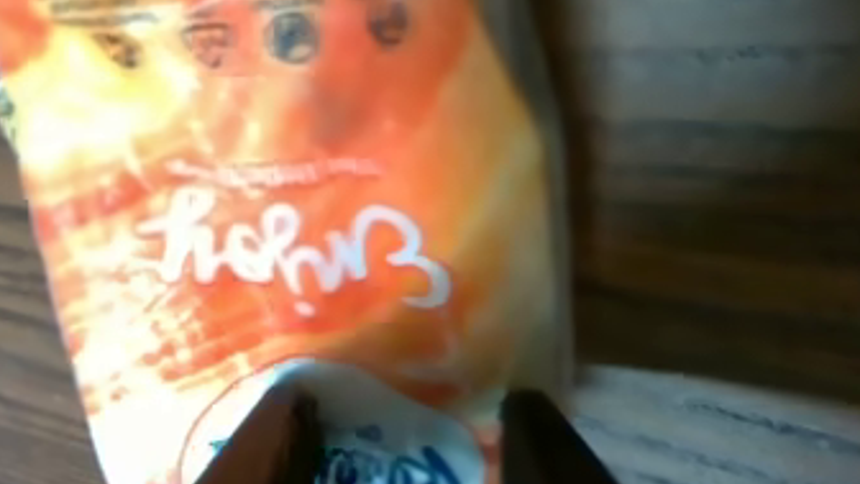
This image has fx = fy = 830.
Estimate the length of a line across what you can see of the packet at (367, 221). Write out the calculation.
Real span ≈ 5.8 cm
Opposite edges: (56, 309), (559, 167)
Apparent span = √((559 - 56)² + (309 - 167)²) = 523 px
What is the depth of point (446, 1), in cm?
7.7
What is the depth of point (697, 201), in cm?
9.3
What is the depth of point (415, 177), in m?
0.080
